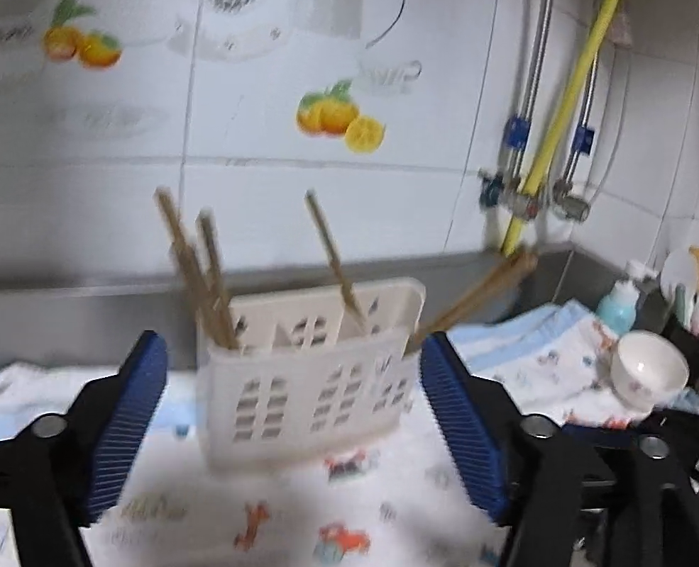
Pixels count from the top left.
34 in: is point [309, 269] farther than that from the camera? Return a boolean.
False
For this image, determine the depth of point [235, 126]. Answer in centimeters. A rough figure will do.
Roughly 35 cm from the viewpoint.
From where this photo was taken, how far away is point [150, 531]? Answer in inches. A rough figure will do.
Roughly 10 in.
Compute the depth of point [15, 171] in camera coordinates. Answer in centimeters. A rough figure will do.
About 27 cm.
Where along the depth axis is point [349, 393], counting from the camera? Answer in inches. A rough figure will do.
About 13 in from the camera.
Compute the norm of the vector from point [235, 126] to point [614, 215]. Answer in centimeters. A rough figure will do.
I'd say 62 cm.
